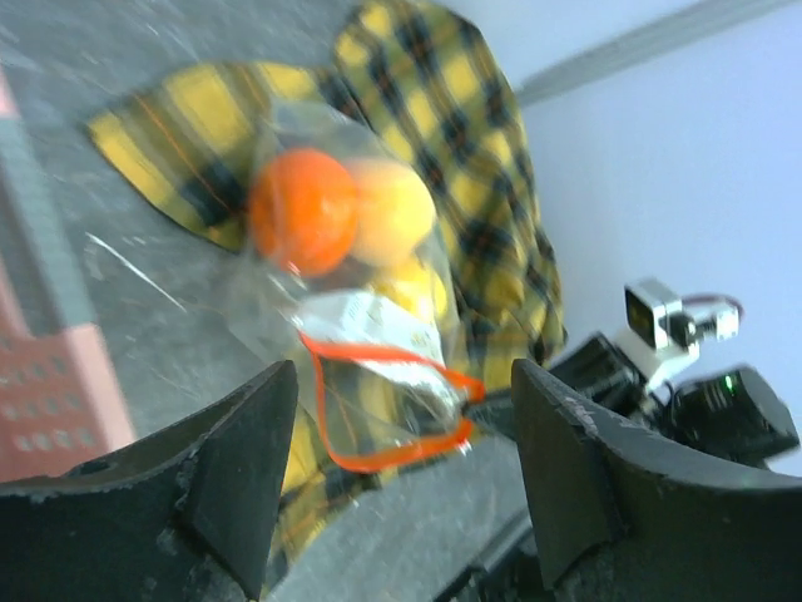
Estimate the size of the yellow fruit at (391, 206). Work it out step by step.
Real size ≈ 7.8 cm
Edge pixels: (389, 159), (395, 264)
Size in pixels = √((395 - 389)² + (264 - 159)²) = 105 px
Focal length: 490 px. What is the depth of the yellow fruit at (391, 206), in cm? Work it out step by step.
Depth = focal length · real size / size in pixels = 490 · 7.8 / 105 = 36.4 cm
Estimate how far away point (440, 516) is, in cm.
52.0
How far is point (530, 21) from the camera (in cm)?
77.3
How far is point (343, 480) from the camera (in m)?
0.39
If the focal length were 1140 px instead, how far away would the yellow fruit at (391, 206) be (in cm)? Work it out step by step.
Depth = focal length · real size / size in pixels = 1140 · 7.8 / 105 = 84.7 cm
